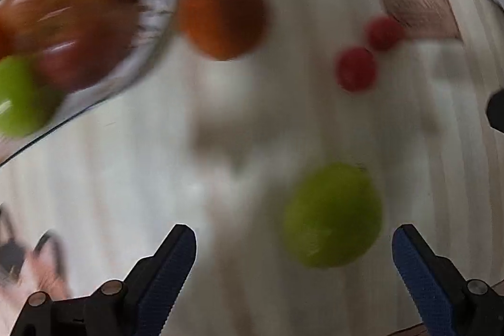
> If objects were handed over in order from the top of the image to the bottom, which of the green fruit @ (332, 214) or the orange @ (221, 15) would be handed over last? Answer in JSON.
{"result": "the green fruit"}
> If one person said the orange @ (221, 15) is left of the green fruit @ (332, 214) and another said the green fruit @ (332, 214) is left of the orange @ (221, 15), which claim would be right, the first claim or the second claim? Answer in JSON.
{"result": "the first claim"}
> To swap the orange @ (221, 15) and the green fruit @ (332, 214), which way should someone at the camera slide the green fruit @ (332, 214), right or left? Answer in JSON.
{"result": "left"}
